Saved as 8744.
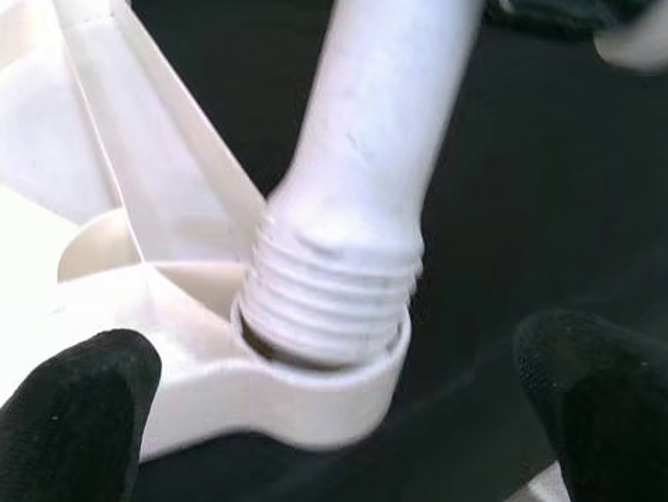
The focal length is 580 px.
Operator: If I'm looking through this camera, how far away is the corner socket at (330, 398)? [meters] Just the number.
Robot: 0.173
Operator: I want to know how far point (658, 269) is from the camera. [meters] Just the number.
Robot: 0.276
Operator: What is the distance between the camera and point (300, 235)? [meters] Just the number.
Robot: 0.149
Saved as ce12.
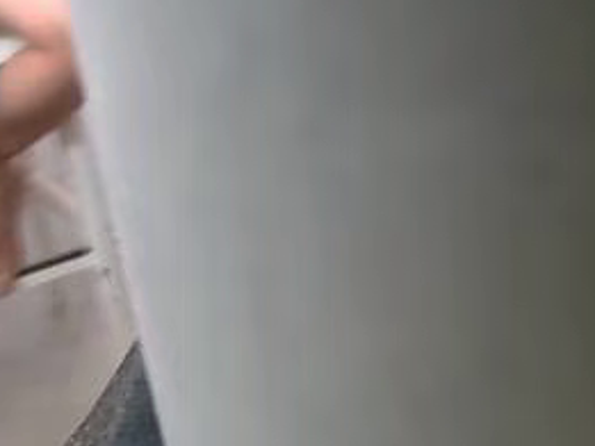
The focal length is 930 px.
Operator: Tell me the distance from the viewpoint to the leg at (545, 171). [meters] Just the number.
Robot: 0.048
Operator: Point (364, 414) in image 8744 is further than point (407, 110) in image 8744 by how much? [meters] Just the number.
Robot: 0.045
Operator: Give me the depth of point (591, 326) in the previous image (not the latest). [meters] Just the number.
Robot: 0.089
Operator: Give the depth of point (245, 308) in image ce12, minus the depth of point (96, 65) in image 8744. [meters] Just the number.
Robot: -0.296
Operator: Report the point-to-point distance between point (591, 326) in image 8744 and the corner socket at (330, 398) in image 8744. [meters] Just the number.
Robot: 0.098
